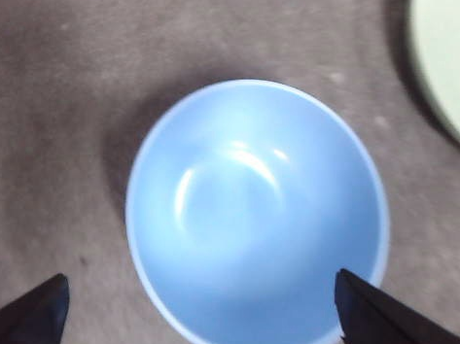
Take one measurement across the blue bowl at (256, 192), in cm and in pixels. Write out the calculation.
Actual size ≈ 13.8 cm
Edges: (175, 328), (334, 112)
Apparent size = √((334 - 175)² + (328 - 112)²) = 268 px
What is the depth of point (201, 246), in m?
0.253
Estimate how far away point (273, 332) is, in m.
0.222
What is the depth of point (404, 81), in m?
0.322
